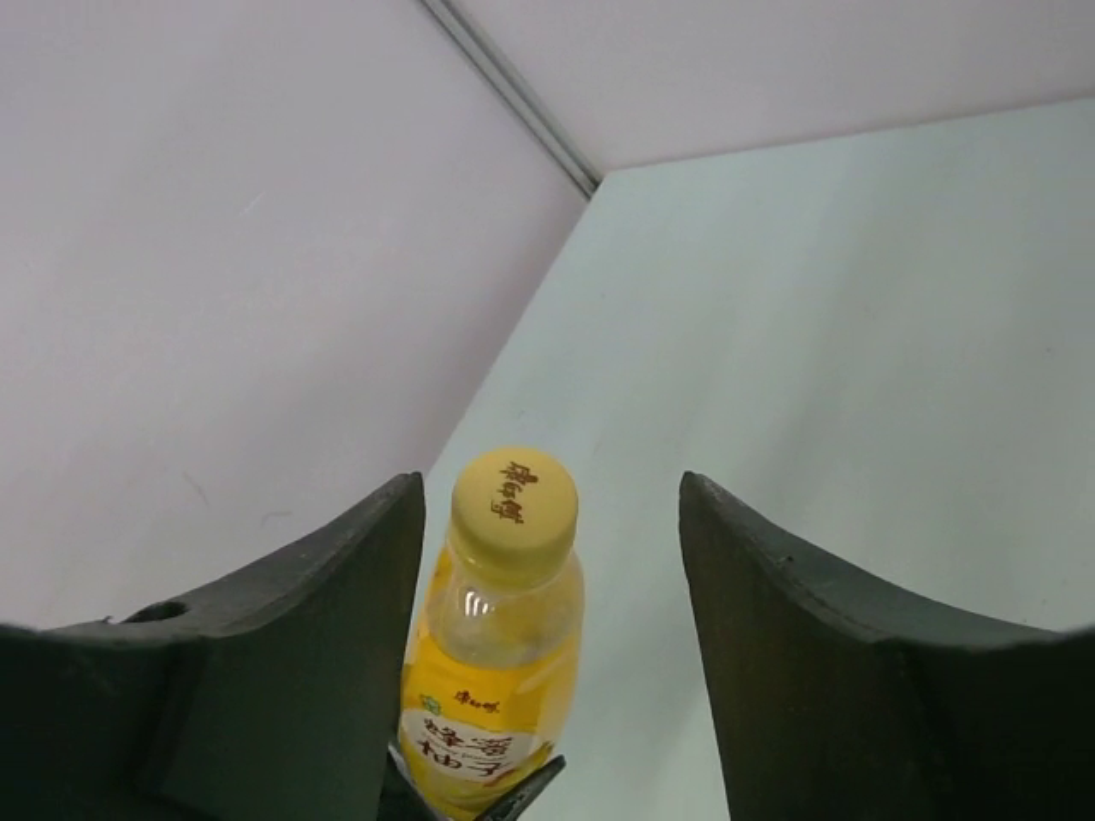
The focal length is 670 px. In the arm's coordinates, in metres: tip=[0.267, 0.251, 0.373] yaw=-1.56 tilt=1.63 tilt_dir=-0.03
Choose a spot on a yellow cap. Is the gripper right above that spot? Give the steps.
Yellow cap: pixel (515, 496)
Where the gripper would land: (975, 807)
Gap right in the image ~ -0.014 m
Gap up in the image ~ 0.007 m
Image right, in the arm's axes = (cos(yaw), sin(yaw)) = (cos(-1.56), sin(-1.56)) = (0.011, -1.000)
Image up, in the arm's axes = (-sin(yaw), cos(yaw)) = (1.000, 0.011)
Move = gap right * image right + gap up * image up = -0.014 * (0.011, -1.000) + 0.007 * (1.000, 0.011) = (0.007, 0.014) m
New position = tip + move = (0.267, 0.251) + (0.007, 0.014) = (0.274, 0.265) m
Distance to move = sqrt(0.007**2 + 0.014**2) = 0.016 m
Lined up (within 0.02 m)? 0.016 < 0.02, so yes
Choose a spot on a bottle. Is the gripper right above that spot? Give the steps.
Bottle: pixel (491, 654)
Where the gripper would land: (975, 807)
Gap right in the image ~ -0.048 m
Gap up in the image ~ -0.012 m (measured parallel to the ground, though from here the point appears above the landing spot)
Image right, in the arm's axes = (cos(yaw), sin(yaw)) = (cos(-1.56), sin(-1.56)) = (0.011, -1.000)
Image up, in the arm's axes = (-sin(yaw), cos(yaw)) = (1.000, 0.011)
Move = gap right * image right + gap up * image up = -0.048 * (0.011, -1.000) + (-0.012) * (1.000, 0.011) = (-0.013, 0.048) m
New position = tip + move = (0.267, 0.251) + (-0.013, 0.048) = (0.254, 0.299) m
Distance to move = sqrt((-0.013)**2 + 0.048**2) = 0.050 m
Lined up (within 0.02 m)? 0.050 >= 0.02, so no
